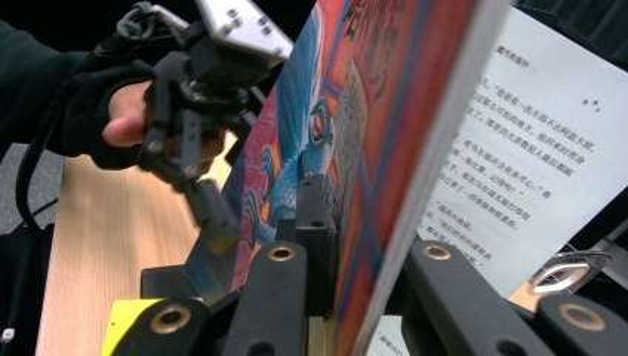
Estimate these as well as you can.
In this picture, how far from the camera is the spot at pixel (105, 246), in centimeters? 29.6cm
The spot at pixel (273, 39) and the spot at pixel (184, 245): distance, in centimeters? 23.3cm
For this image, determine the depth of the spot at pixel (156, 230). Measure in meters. 0.332m
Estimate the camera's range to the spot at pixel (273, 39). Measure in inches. 7.4in
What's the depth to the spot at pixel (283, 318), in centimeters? 5.4cm
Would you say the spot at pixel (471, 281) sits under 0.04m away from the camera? no
